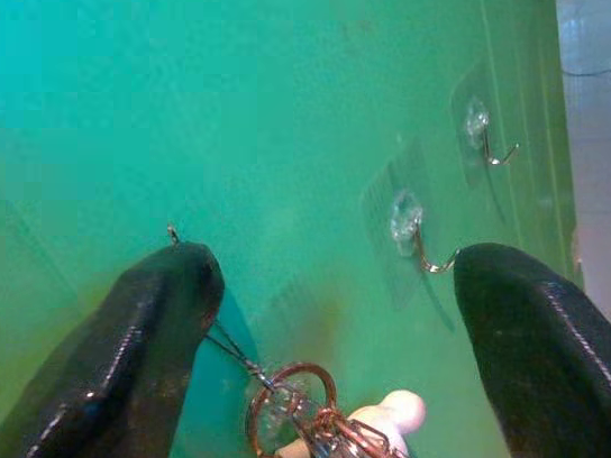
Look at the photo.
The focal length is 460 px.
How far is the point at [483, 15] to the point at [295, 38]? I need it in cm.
16.3 centimeters
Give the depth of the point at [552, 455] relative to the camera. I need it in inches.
2.8 inches
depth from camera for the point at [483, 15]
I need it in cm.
24.6 centimeters
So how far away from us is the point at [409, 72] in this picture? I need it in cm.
18.4 centimeters
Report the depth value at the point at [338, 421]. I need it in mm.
131 millimeters
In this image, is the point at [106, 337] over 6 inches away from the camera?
no
